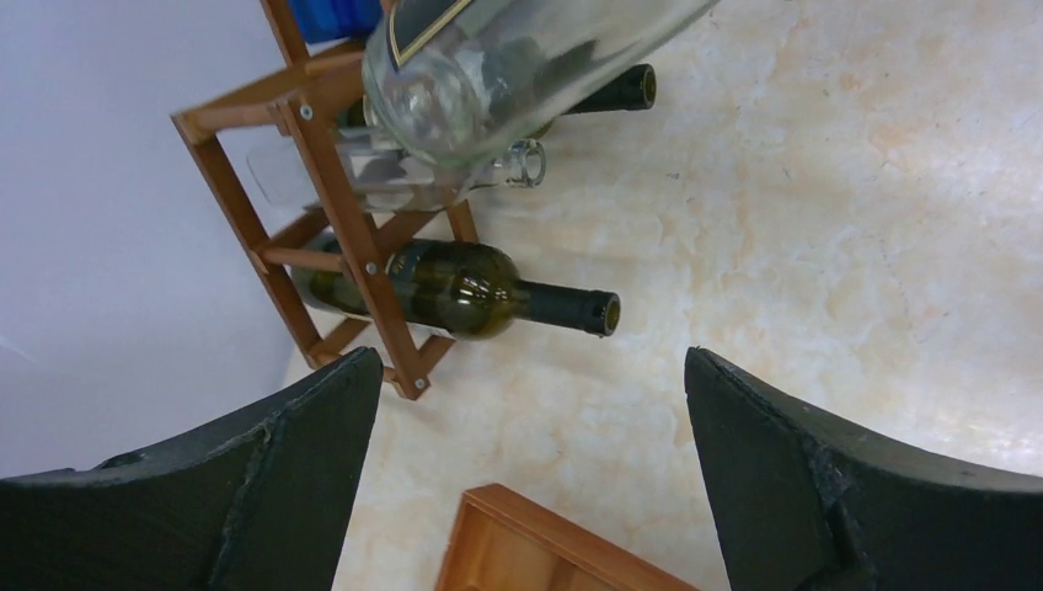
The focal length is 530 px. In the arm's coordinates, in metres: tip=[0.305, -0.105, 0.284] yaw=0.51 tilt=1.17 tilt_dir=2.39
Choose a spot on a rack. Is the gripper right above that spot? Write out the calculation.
Rack: pixel (294, 101)
Going straight down, the gripper lands at: (757, 387)
Offset right in the image ~ -0.178 m
Offset up in the image ~ 0.153 m
Image right, in the arm's axes = (cos(yaw), sin(yaw)) = (cos(0.51), sin(0.51)) = (0.873, 0.488)
Image up, in the arm's axes = (-sin(yaw), cos(yaw)) = (-0.488, 0.873)
Move = offset right * image right + offset up * image up = -0.178 * (0.873, 0.488) + 0.153 * (-0.488, 0.873) = (-0.230, 0.047) m
Target = tip + move = (0.305, -0.105) + (-0.230, 0.047) = (0.075, -0.058) m
Length of the move = sqrt((-0.230)**2 + 0.047**2) = 0.235 m
Lined up (within 0.02 m)? 0.235 >= 0.02, so no
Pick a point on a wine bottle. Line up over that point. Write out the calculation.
Wine bottle: pixel (461, 292)
Going straight down, the gripper lands at: (757, 387)
Offset right in the image ~ -0.168 m
Offset up in the image ~ 0.066 m
Image right, in the arm's axes = (cos(yaw), sin(yaw)) = (cos(0.51), sin(0.51)) = (0.873, 0.488)
Image up, in the arm's axes = (-sin(yaw), cos(yaw)) = (-0.488, 0.873)
Move = offset right * image right + offset up * image up = -0.168 * (0.873, 0.488) + 0.066 * (-0.488, 0.873) = (-0.179, -0.024) m
Target = tip + move = (0.305, -0.105) + (-0.179, -0.024) = (0.126, -0.129) m
Length of the move = sqrt((-0.179)**2 + (-0.024)**2) = 0.181 m
Already lined up (within 0.02 m)? 0.181 >= 0.02, so no
